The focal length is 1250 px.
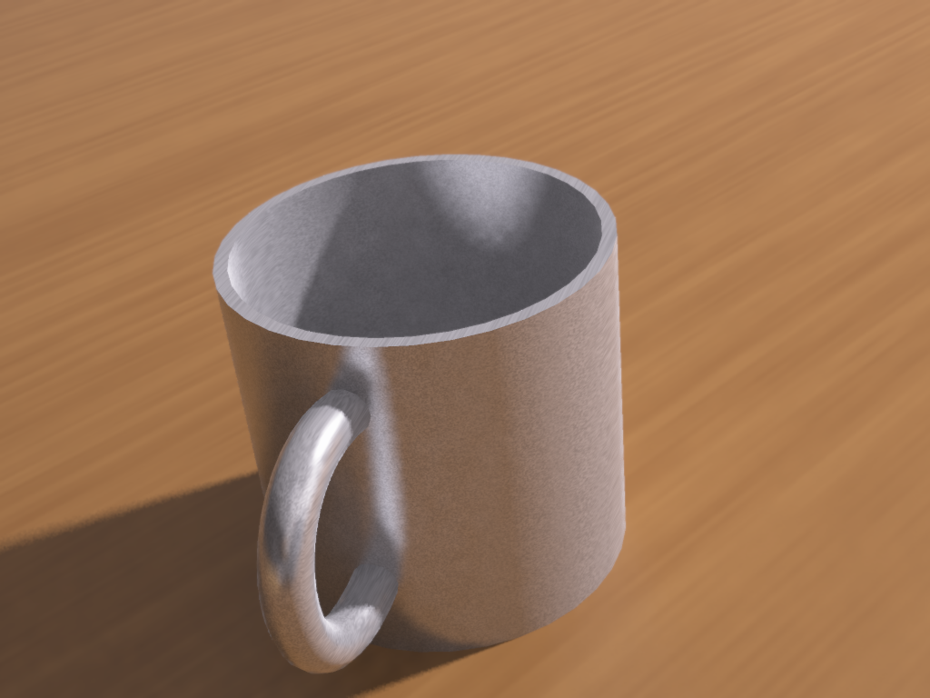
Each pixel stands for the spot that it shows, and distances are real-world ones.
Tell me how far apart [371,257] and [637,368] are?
0.291 ft

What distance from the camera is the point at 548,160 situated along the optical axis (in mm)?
471

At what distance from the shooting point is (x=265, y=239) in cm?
27.8

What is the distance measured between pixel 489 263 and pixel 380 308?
0.030 m

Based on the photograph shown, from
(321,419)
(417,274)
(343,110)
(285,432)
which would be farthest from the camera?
(343,110)

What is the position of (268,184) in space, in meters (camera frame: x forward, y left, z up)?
(0.475, 0.075, 0.063)

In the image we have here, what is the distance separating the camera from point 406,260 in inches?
11.98

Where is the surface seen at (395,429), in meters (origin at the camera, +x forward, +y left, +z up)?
(0.233, 0.013, -0.015)

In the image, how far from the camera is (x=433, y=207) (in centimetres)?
29.7

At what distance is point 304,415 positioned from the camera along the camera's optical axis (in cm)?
22.4

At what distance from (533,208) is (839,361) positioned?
0.109 m

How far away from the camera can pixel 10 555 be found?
0.998ft

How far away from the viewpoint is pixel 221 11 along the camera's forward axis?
26.49 inches

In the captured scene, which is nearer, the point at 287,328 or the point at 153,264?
the point at 287,328

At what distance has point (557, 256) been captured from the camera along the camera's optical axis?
288 millimetres

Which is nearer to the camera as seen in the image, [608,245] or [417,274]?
[608,245]

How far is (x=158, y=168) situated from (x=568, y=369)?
30.5 centimetres
